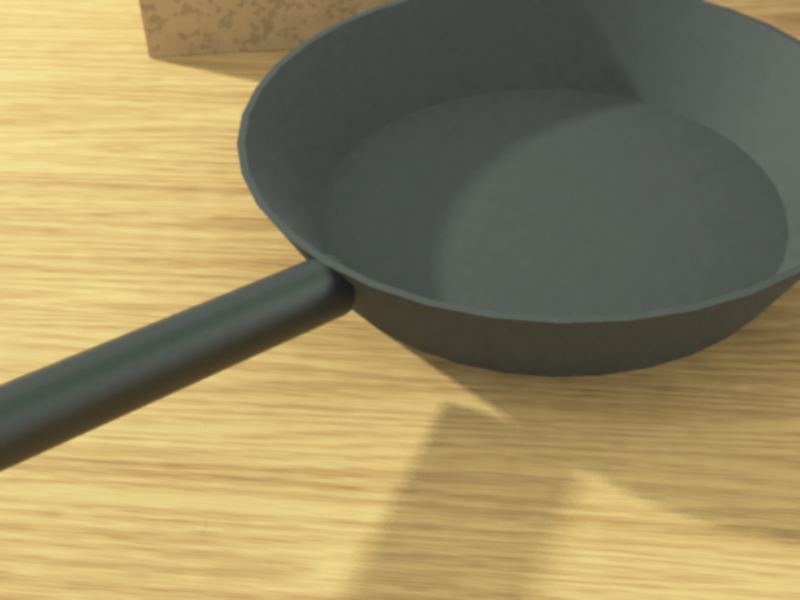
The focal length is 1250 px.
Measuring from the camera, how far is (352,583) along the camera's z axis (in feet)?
1.19

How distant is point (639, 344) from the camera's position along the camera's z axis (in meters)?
0.40

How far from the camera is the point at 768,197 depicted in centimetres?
49.9

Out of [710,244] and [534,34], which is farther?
[534,34]

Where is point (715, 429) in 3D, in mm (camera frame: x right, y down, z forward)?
(103, 42, 406)

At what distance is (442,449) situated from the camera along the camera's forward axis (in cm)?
40.4

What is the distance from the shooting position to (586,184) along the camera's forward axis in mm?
510

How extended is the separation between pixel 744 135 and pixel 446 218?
0.446 ft

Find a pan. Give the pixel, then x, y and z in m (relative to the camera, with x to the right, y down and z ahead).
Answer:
(490,199), at (0.037, -0.041, 0.505)

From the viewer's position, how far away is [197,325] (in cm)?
37.3

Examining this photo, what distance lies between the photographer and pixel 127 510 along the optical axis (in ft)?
1.27

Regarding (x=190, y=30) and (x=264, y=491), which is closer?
(x=264, y=491)

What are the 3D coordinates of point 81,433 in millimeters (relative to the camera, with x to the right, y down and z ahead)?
(-89, 38, 350)

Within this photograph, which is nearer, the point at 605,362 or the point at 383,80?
the point at 605,362

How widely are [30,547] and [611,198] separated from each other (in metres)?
0.26

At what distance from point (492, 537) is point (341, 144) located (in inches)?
8.50

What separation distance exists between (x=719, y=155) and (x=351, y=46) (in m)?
0.16

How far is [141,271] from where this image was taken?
48.3cm
